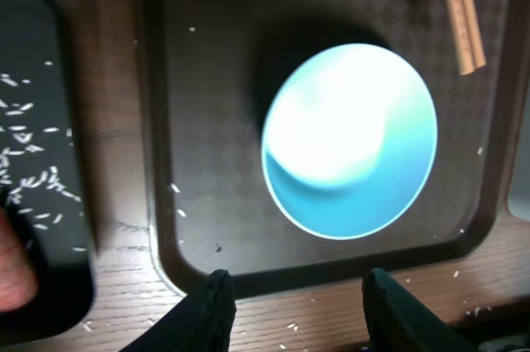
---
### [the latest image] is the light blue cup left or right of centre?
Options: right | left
right

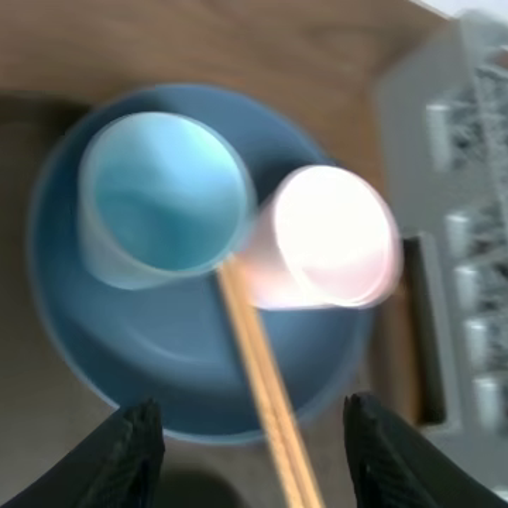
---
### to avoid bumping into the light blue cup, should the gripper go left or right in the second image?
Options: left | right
right

